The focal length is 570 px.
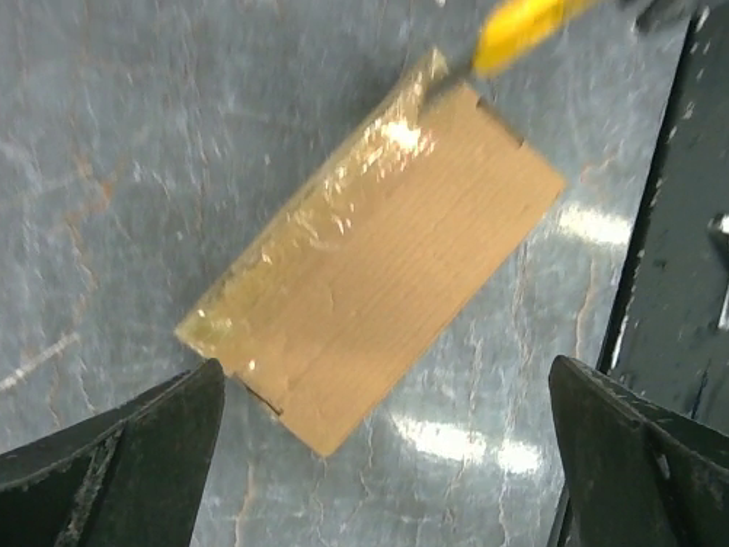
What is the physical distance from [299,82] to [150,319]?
0.15 metres

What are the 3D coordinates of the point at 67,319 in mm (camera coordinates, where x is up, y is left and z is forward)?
(-25, 158, 309)

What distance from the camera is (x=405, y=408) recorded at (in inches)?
12.79

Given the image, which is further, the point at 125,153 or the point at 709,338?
the point at 709,338

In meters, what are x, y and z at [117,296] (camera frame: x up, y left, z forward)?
(-0.012, 0.133, 0.312)

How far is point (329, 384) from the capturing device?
272 millimetres

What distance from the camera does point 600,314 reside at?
33.7 centimetres

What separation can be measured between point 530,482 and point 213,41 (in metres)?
0.31

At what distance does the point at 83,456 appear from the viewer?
87mm

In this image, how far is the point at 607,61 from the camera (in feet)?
1.12

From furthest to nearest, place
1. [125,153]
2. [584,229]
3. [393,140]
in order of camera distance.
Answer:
[584,229], [125,153], [393,140]

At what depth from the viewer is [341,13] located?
326 millimetres

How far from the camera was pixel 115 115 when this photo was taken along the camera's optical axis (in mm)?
314

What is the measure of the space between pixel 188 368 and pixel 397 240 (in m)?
0.14

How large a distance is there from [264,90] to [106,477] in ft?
0.88

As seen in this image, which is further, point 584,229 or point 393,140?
point 584,229

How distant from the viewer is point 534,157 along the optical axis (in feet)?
0.92

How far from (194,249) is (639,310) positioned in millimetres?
263

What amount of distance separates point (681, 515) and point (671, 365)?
11.64 inches

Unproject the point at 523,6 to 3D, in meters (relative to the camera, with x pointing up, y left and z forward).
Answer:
(0.067, -0.040, 0.144)

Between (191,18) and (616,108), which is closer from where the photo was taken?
(191,18)

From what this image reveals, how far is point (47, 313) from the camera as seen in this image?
0.31 metres

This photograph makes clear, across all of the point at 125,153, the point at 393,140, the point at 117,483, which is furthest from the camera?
the point at 125,153
